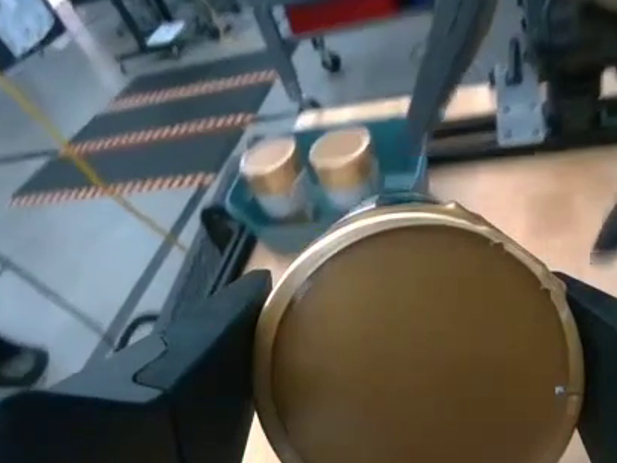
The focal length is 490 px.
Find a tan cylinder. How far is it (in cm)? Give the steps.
Pixel: (419, 348)
Opposite edges: (256, 341), (578, 341)
Size in the image = 578 - 256 = 322 px
True size ≈ 5.4 cm
Depth = focal length × true size / size in the image = 490 × 5.4 / 322 = 8.2 cm
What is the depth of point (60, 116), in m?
3.503
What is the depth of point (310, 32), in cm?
221.2
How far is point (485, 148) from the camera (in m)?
0.548
